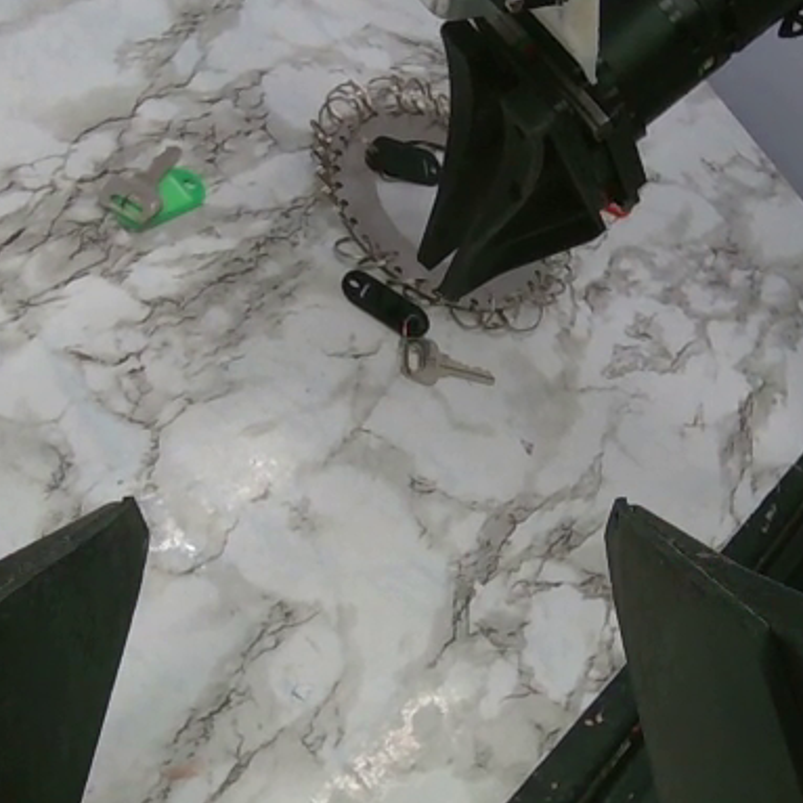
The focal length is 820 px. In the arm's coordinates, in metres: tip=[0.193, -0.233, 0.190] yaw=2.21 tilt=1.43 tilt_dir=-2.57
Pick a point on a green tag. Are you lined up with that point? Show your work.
Green tag: pixel (181, 191)
Going straight down, the gripper lands at: (166, 708)
Error right in the image ≈ -0.030 m
Error up in the image ≈ 0.226 m
Image right, in the arm's axes = (cos(yaw), sin(yaw)) = (cos(2.21), sin(2.21)) = (-0.597, 0.803)
Image up, in the arm's axes = (-sin(yaw), cos(yaw)) = (-0.803, -0.597)
Move = error right · image right + error up · image up = -0.030 · (-0.597, 0.803) + 0.226 · (-0.803, -0.597) = (-0.164, -0.159) m
New position = tip + move = (0.193, -0.233) + (-0.164, -0.159) = (0.029, -0.392) m
Length of the move = √((-0.164)² + (-0.159)²) = 0.228 m
Lined up (within 0.02 m)? 0.228 ≥ 0.02, so no
